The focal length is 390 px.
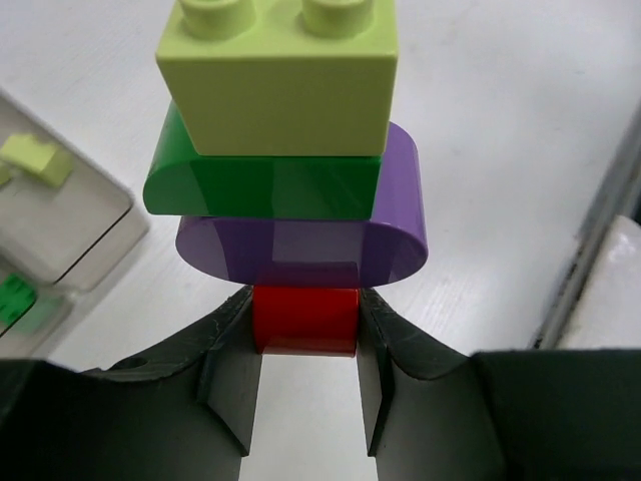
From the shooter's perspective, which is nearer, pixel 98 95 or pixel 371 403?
pixel 371 403

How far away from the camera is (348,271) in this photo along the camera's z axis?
0.348 ft

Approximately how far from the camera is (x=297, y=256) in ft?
0.324

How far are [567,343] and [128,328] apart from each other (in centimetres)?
39.1

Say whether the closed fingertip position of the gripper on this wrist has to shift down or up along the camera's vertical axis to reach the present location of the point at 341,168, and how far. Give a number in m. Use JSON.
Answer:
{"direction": "up", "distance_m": 0.030}

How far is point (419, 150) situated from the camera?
386 millimetres

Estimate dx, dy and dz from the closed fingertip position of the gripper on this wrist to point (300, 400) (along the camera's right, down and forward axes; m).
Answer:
(-0.012, 0.107, 0.163)

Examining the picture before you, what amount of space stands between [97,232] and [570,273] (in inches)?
17.29

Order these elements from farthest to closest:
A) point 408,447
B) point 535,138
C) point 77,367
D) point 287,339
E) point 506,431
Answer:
point 535,138 → point 77,367 → point 287,339 → point 408,447 → point 506,431

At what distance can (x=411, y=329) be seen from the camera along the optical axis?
0.312 ft

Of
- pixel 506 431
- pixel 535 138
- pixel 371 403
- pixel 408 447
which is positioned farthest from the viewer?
pixel 535 138

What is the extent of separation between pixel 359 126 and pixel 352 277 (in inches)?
2.19

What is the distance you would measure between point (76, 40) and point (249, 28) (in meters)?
0.381

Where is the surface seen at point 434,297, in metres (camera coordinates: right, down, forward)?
(0.101, 0.046, 0.356)

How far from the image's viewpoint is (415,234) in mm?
89

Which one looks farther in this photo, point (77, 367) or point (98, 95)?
point (98, 95)

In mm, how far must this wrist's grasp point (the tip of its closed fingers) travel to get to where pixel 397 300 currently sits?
213

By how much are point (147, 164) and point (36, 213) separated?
91 millimetres

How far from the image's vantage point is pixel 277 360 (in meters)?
0.316

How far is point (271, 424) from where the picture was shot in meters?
0.304

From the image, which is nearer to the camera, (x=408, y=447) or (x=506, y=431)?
(x=506, y=431)

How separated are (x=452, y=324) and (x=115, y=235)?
29.5cm

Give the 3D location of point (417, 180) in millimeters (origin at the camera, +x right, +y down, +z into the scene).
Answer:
(23, -16, 98)

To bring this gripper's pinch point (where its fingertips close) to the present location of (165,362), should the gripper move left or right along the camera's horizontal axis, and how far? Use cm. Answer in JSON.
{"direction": "left", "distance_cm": 2.4}

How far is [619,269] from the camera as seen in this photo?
0.402 meters

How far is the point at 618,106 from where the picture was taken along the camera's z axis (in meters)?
0.458

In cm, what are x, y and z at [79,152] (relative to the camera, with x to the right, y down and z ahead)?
(-19.9, -7.6, 31.7)
